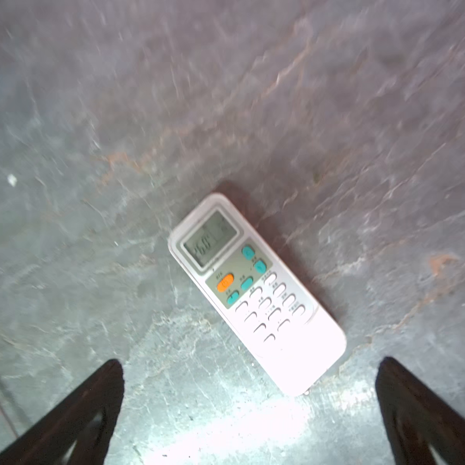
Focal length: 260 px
measured fingertip distance to the white remote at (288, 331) (inches): 3.1
